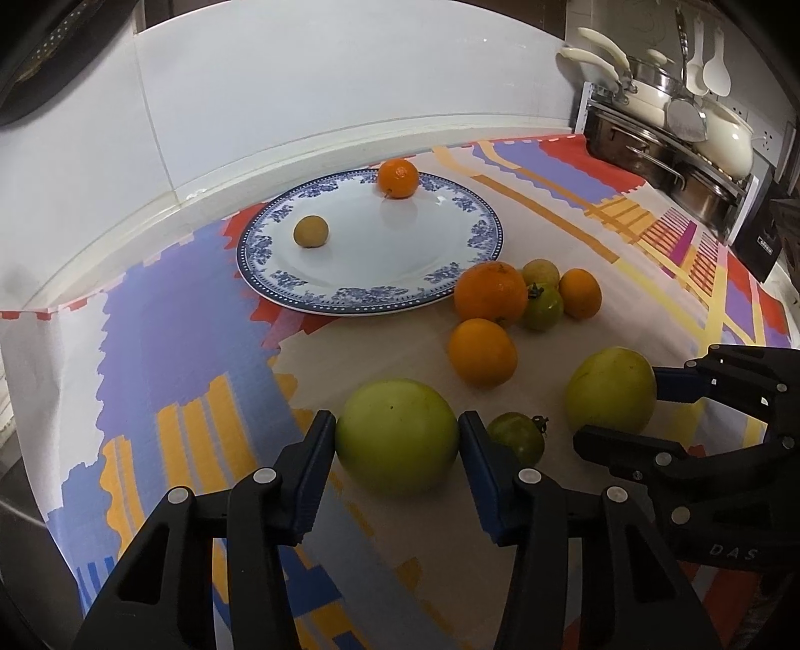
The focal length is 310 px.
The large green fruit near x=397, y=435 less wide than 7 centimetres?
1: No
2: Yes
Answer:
2
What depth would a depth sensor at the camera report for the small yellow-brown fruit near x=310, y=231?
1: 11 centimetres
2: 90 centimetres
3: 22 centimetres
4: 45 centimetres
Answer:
3
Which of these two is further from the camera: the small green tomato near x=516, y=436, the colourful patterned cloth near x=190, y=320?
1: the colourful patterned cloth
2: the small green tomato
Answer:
1
